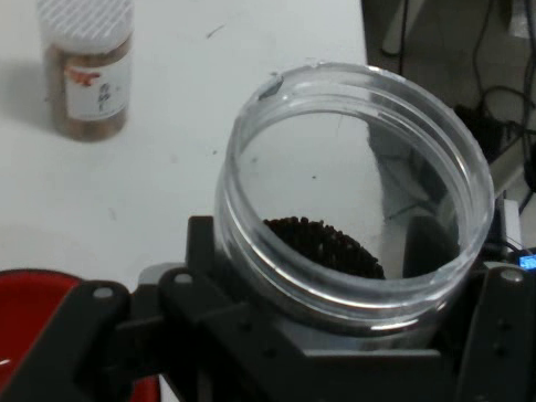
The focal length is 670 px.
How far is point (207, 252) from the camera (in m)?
0.17
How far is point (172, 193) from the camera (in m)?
0.51
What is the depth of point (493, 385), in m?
0.10
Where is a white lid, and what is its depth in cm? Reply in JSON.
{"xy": [84, 7], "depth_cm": 44.7}
